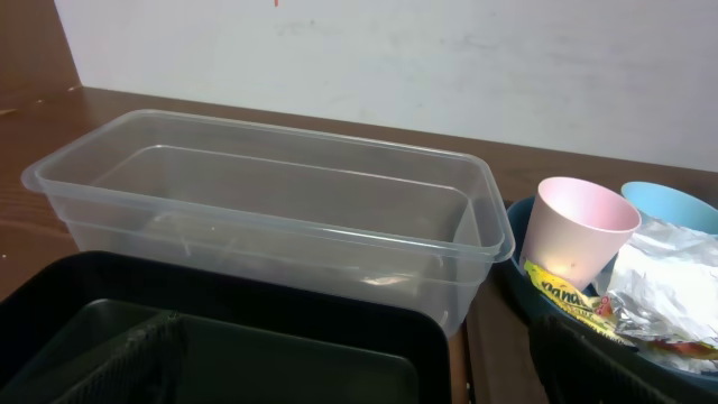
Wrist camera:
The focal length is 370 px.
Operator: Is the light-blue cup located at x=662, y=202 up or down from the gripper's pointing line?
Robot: down
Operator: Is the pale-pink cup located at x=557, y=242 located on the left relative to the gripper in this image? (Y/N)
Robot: N
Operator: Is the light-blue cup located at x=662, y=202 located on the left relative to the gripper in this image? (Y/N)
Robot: N
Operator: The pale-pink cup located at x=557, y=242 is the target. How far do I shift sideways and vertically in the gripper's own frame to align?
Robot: 14.8 cm to the right; 7.5 cm down
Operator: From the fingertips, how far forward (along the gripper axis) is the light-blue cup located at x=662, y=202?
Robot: 21.3 cm
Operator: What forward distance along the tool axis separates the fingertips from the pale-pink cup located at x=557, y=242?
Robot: 16.2 cm
